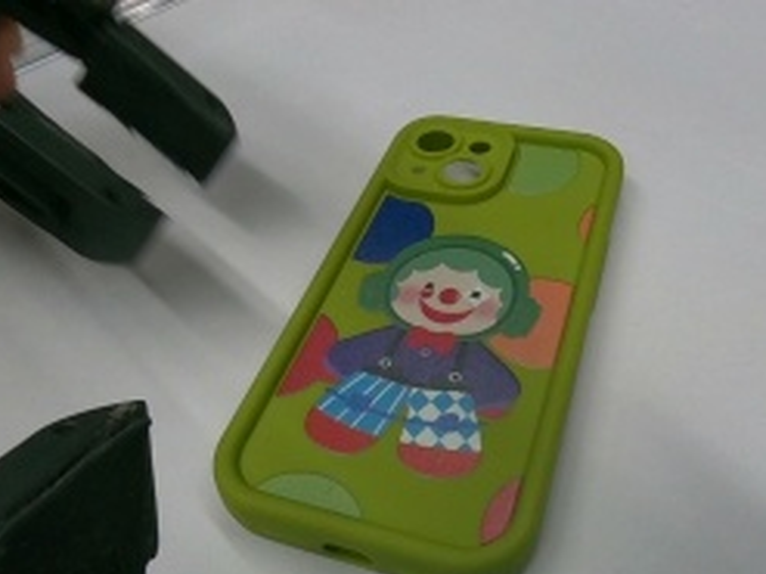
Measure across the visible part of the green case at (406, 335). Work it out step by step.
True size ~ 7.5 cm
Edge pixels: (298, 308), (575, 378)
Size in the image = sqrt((575 - 298)**2 + (378 - 308)**2) = 286 px
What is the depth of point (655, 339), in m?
0.179
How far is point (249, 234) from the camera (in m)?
0.221
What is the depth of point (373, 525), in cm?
14.2
